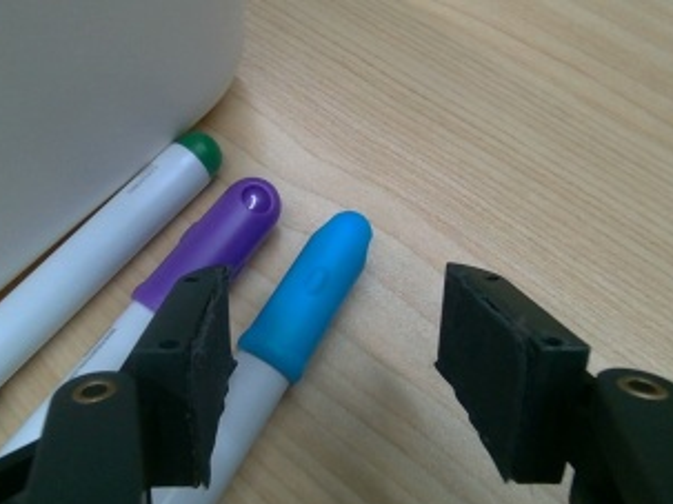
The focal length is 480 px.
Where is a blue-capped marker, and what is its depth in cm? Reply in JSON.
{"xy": [280, 338], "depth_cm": 10.9}
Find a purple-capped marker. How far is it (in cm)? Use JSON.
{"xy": [221, 238], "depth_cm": 12.1}
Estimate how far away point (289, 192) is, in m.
0.144
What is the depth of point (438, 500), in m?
0.109
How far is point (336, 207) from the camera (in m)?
0.142
